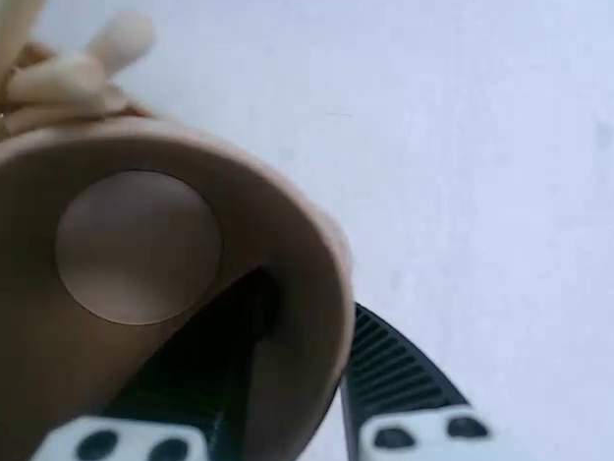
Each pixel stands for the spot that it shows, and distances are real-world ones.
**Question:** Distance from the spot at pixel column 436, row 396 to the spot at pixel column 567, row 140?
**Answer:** 21.1 centimetres

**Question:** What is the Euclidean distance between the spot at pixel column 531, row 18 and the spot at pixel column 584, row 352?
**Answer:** 18.7 centimetres

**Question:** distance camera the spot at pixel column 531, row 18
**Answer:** 23.5 centimetres

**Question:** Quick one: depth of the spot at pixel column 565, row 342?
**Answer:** 24.5 centimetres

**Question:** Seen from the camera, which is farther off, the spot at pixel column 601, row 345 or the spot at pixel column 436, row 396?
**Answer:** The spot at pixel column 601, row 345

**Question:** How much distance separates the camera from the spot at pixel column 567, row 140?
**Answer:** 24.2 centimetres

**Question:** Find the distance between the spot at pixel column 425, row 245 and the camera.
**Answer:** 23.8 centimetres

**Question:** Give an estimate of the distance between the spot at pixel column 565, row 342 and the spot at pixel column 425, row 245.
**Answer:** 9.8 centimetres

